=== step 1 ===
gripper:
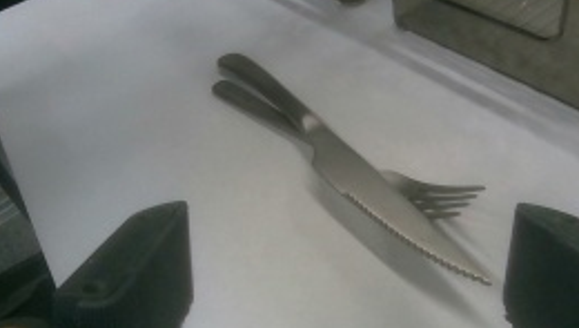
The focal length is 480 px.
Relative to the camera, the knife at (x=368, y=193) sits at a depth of 206 mm.
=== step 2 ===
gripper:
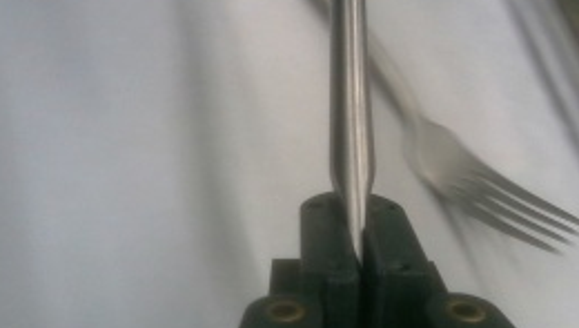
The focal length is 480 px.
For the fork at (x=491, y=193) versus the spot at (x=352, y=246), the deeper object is the fork at (x=491, y=193).
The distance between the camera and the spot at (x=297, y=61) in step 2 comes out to 174 mm.
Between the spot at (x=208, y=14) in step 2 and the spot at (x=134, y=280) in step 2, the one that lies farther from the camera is the spot at (x=208, y=14) in step 2.
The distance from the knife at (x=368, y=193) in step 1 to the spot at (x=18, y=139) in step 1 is 246 mm.
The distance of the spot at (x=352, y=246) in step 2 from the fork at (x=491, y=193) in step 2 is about 112 mm.
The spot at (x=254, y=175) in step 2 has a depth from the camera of 153 mm.
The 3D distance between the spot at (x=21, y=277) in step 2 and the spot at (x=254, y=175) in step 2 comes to 70 mm.
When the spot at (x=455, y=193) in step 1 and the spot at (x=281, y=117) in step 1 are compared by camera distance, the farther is the spot at (x=281, y=117) in step 1.
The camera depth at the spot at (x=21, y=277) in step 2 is 126 mm.
